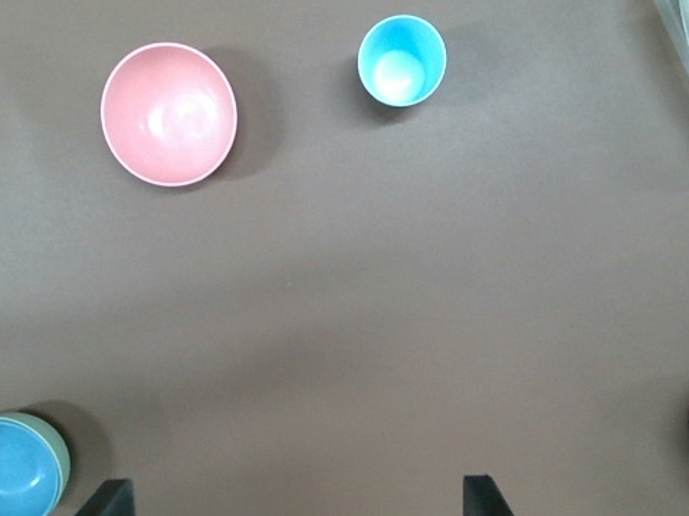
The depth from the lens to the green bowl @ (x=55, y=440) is 62 cm.
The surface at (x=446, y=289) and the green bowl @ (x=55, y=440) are 47 cm apart.
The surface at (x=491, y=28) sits 56 cm from the camera.
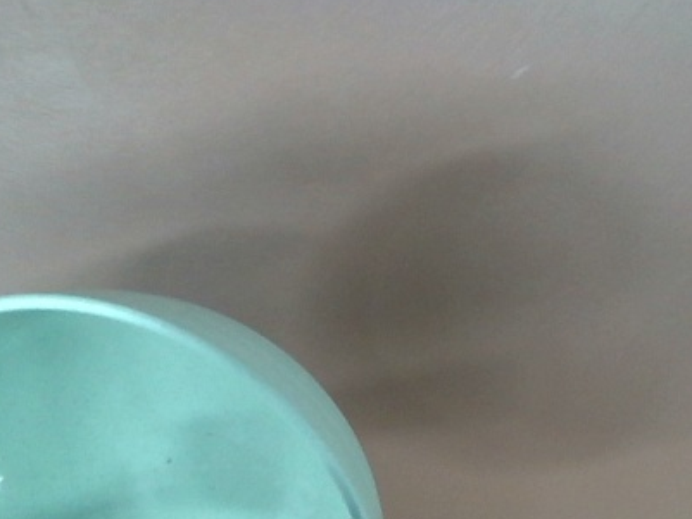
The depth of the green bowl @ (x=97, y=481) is 20 cm.
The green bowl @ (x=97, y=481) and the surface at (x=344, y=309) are 11 cm apart.
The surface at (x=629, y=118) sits 23 cm from the camera.
